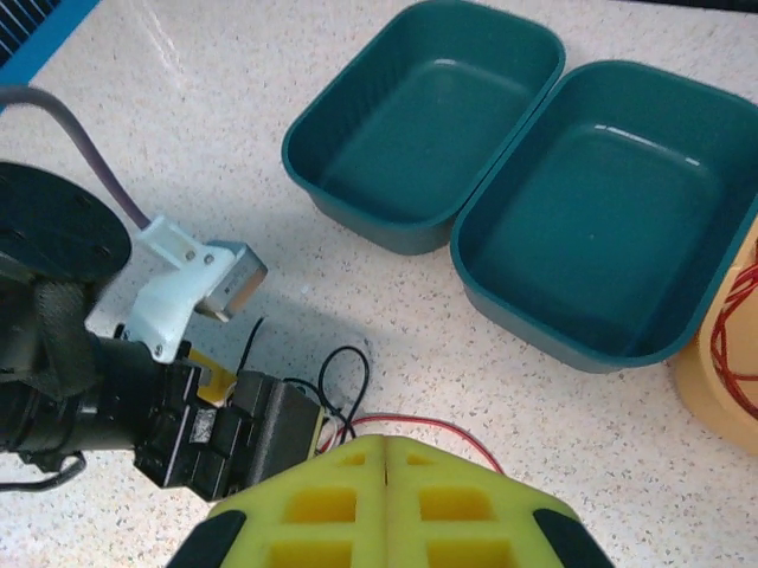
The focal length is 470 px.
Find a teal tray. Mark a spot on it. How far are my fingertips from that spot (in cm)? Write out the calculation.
Where the fingertips would meet: pixel (387, 460), depth ≈ 9.3 cm
Teal tray: pixel (598, 237), depth ≈ 37.6 cm
Forward = object depth − fingertip depth = 37.6 − 9.3 = 28.3 cm
Right of the fingertips ≈ 17.6 cm
Down from the fingertips ≈ -7.7 cm
Distance = √(forward² + right² + down²) = √(28.3² + 17.6² + (-7.7)²) = 34.2 cm
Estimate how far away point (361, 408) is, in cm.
34.6
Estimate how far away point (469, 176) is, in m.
0.416
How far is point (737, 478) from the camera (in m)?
0.296
